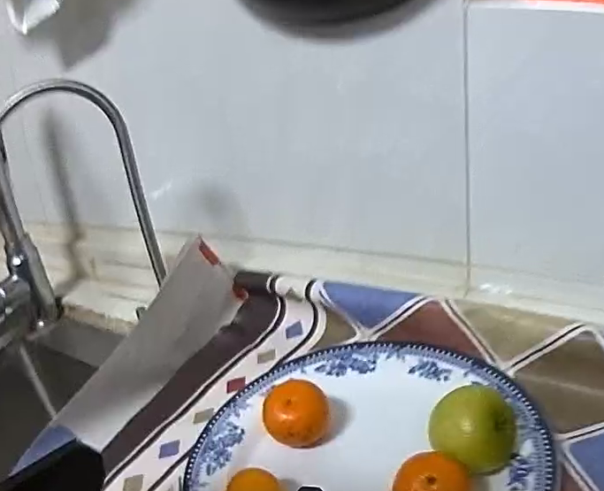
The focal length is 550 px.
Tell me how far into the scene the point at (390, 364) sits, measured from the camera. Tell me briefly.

I'd say 0.371 m.

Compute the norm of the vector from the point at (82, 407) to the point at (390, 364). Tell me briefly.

About 0.236 m, straight-line.

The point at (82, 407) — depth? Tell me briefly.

Maybe 0.380 m.

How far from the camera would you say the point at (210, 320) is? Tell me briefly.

Approximately 0.458 m.

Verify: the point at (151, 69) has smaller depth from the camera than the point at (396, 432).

Nope.

